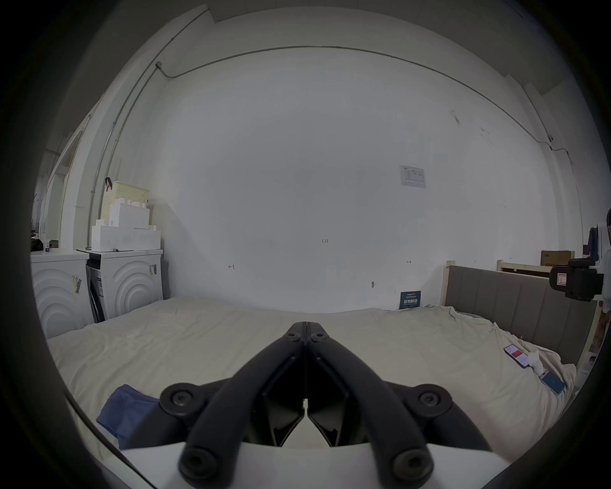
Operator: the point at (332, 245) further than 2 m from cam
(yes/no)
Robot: no
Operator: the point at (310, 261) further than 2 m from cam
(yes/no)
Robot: no
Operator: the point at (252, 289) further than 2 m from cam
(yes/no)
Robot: no
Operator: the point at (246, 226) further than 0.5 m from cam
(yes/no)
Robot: yes
